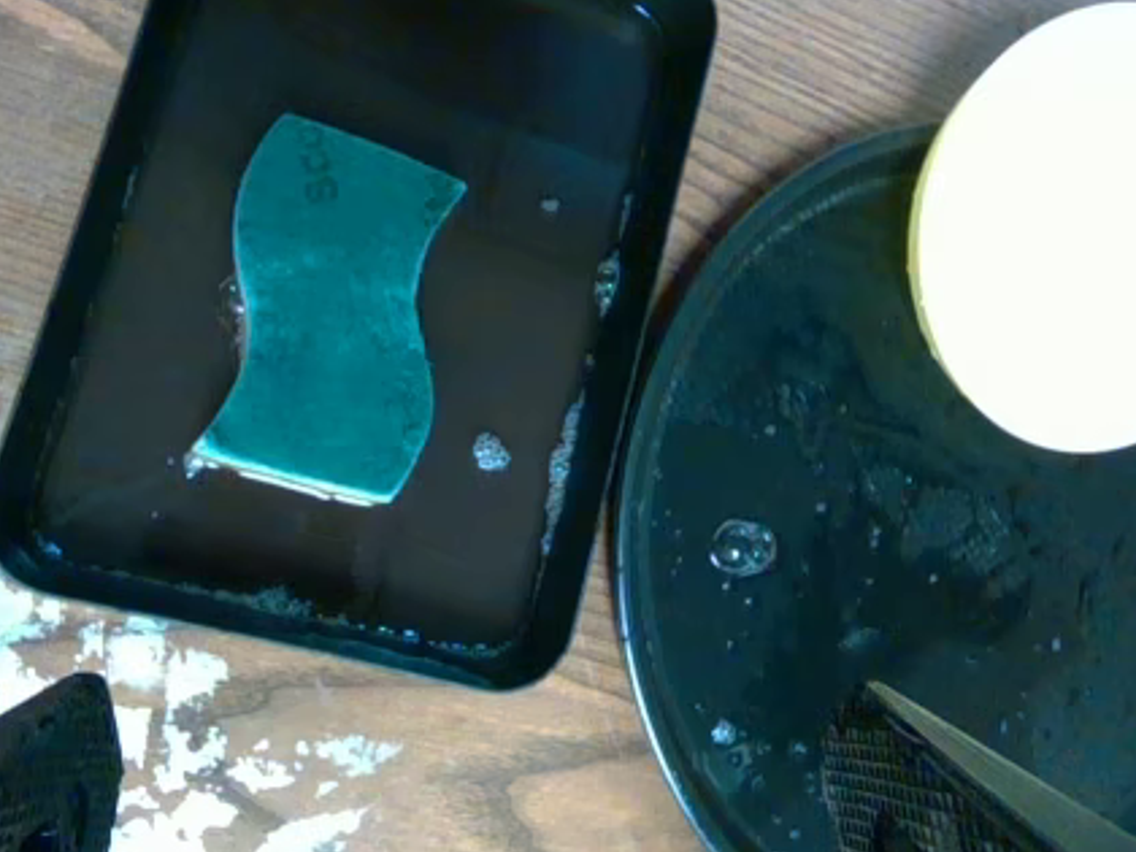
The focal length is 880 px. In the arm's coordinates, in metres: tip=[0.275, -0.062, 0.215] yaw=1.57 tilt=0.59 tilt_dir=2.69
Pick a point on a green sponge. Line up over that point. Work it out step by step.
Green sponge: at (325, 312)
Spot straight below the gripper: (296, 556)
Gap right in the picture ≈ 0.006 m
Gap up in the picture ≈ 0.083 m
Picture right, in the arm's axes = (cos(yaw), sin(yaw)) = (cos(1.57), sin(1.57)) = (0.001, 1.000)
Picture up, in the arm's axes = (-sin(yaw), cos(yaw)) = (-1.000, 0.001)
Move = gap right * picture right + gap up * picture up = 0.006 * (0.001, 1.000) + 0.083 * (-1.000, 0.001) = (-0.083, 0.006) m
Goal = tip + move = (0.275, -0.062) + (-0.083, 0.006) = (0.192, -0.056) m
Distance to move = sqrt((-0.083)^2 + 0.006^2) = 0.083 m
Lined up to begin with (within 0.02 m)? 0.083 >= 0.02, so no
